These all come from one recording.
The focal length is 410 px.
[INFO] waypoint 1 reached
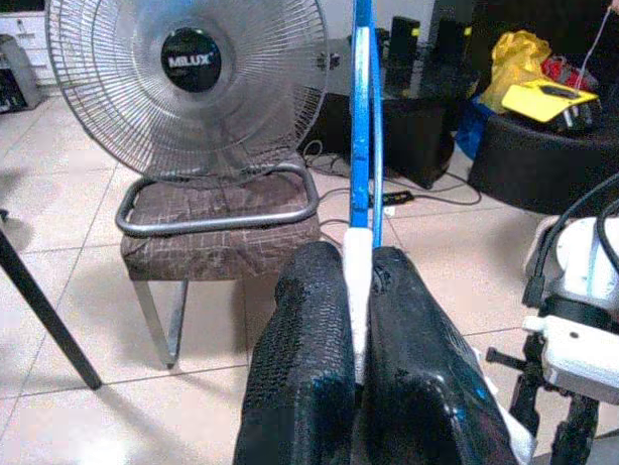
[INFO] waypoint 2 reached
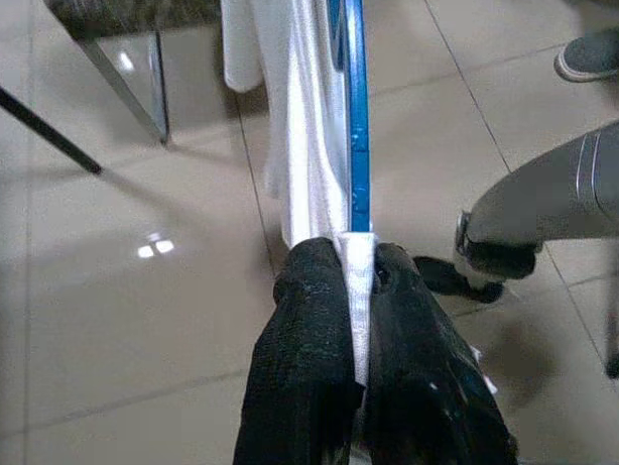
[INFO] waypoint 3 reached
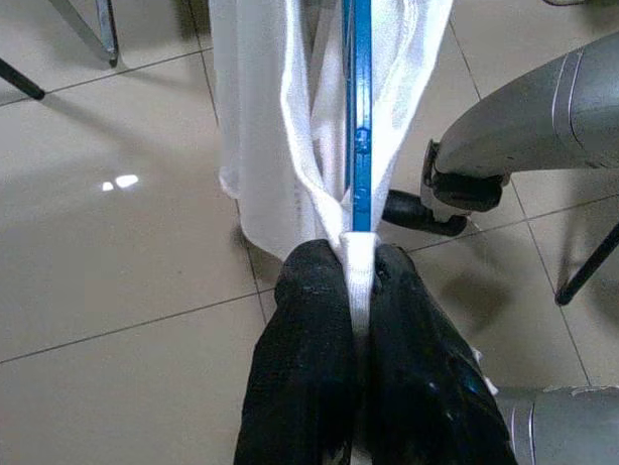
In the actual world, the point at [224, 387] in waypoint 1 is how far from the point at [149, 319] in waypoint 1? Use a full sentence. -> The point at [149, 319] in waypoint 1 lies at a distance from the point at [224, 387] in waypoint 1 of about 25.3 cm.
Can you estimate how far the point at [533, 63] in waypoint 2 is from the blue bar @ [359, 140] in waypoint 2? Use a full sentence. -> distance from the blue bar @ [359, 140] in waypoint 2 to the point at [533, 63] in waypoint 2 is roughly 116.3 cm
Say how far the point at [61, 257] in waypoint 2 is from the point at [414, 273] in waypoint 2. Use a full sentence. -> The direct distance between the point at [61, 257] in waypoint 2 and the point at [414, 273] in waypoint 2 works out to 102.7 cm.
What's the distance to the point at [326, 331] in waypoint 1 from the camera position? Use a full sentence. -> The camera is separated from the point at [326, 331] in waypoint 1 by 6.2 cm.
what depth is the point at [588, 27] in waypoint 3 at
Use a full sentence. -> By my estimate, the point at [588, 27] in waypoint 3 is 94.1 cm from the camera.
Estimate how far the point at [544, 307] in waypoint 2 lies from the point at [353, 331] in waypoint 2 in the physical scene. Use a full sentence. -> A straight line from the point at [353, 331] in waypoint 2 to the point at [544, 307] in waypoint 2 would be 88.2 cm long.
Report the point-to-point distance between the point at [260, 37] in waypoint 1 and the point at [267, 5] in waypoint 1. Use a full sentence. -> The straight-line distance between the point at [260, 37] in waypoint 1 and the point at [267, 5] in waypoint 1 is 5.1 cm.
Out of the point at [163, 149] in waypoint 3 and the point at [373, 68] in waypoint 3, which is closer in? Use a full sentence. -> Comparing the point at [163, 149] in waypoint 3 and the point at [373, 68] in waypoint 3, the smaller distance from the camera belongs to the point at [373, 68] in waypoint 3.
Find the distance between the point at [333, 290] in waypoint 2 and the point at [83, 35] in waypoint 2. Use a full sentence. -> The point at [333, 290] in waypoint 2 and the point at [83, 35] in waypoint 2 are 79.2 cm apart.
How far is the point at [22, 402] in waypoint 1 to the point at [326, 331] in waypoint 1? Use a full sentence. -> The straight-line distance between the point at [22, 402] in waypoint 1 and the point at [326, 331] in waypoint 1 is 117.8 cm.
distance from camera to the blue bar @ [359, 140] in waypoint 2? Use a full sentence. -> The distance from the camera to the blue bar @ [359, 140] in waypoint 2 is 8.3 cm.
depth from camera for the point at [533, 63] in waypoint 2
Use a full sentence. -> The z-distance from the camera to the point at [533, 63] in waypoint 2 is 101.8 cm.
